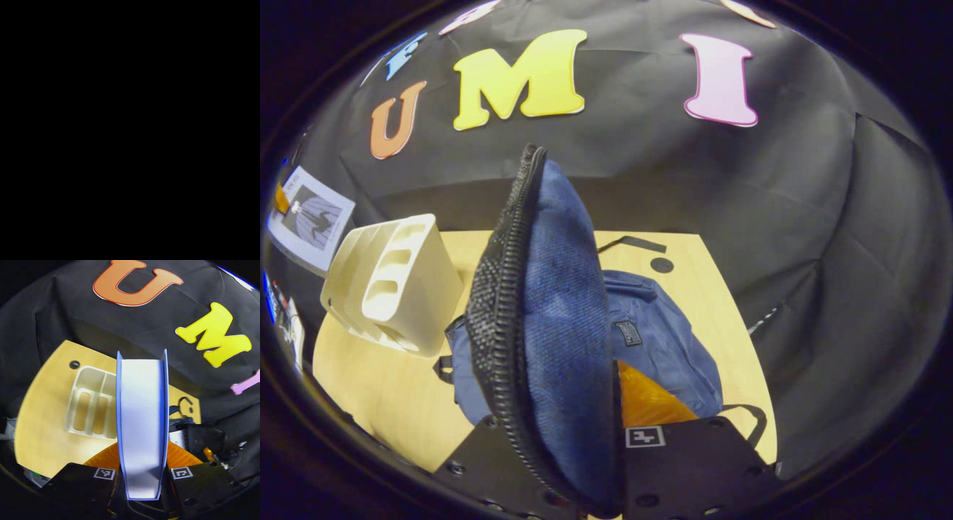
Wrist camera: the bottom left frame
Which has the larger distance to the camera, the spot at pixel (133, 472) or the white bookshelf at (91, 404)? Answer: white bookshelf at (91, 404)
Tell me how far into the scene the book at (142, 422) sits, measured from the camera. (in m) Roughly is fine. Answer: 0.09
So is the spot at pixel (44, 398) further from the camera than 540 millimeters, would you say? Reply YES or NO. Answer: NO
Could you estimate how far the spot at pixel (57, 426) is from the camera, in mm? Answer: 364
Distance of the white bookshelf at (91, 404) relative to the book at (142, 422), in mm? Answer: 417
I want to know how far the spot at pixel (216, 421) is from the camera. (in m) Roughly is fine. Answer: 0.79
